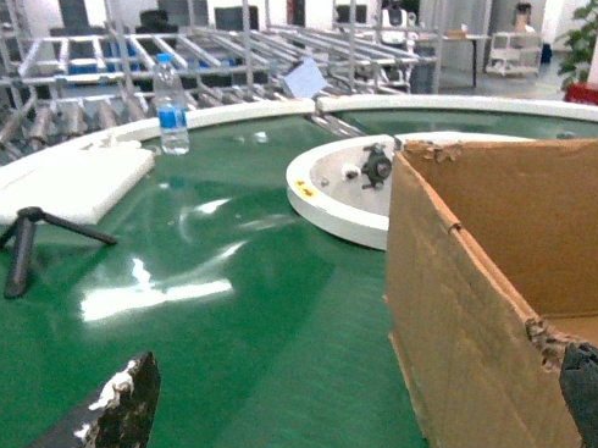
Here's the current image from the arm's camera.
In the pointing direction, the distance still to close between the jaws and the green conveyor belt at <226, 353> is 31.1 cm.
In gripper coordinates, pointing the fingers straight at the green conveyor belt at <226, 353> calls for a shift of 10.6 cm to the left and 27.4 cm down.
